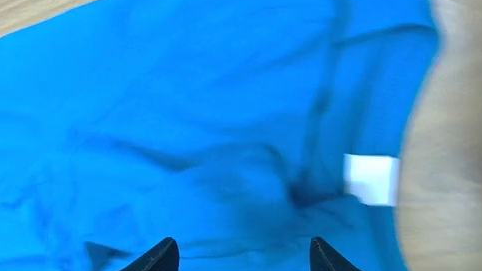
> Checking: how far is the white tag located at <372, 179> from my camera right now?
Approx. 20 cm
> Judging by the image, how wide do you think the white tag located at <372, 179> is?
Approx. 3 cm
